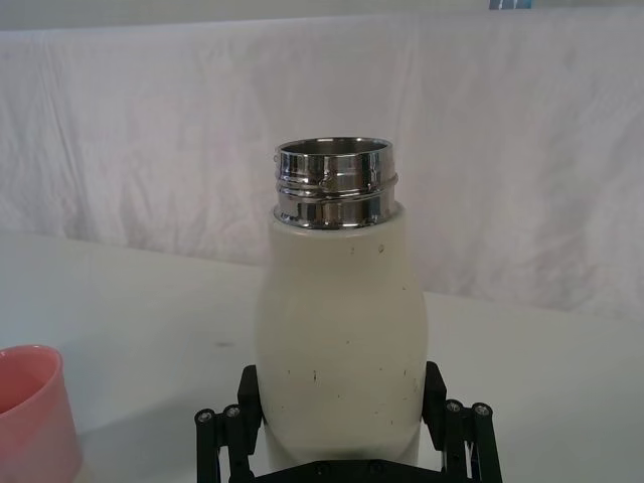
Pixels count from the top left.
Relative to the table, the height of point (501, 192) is one hundred eleven millimetres.
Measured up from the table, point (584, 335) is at zero millimetres.
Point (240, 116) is one hundred ninety millimetres above the table.
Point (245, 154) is one hundred thirty-nine millimetres above the table.
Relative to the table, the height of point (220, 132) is one hundred sixty-nine millimetres.
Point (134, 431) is zero millimetres above the table.
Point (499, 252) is thirty-three millimetres above the table.
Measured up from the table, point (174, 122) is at one hundred eighty-one millimetres.
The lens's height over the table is two hundred forty-nine millimetres.
